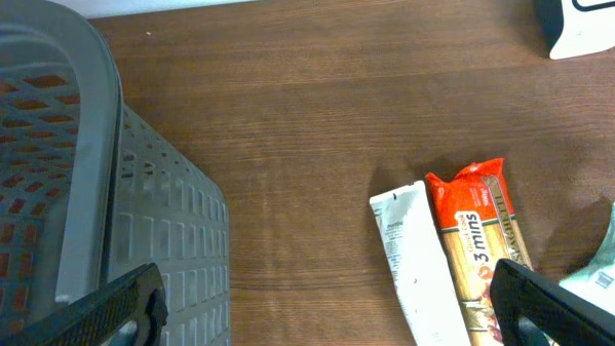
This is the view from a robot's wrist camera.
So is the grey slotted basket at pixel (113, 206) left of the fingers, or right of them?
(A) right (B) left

B

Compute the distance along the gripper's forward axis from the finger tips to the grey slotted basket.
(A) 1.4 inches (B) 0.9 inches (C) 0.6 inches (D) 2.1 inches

D

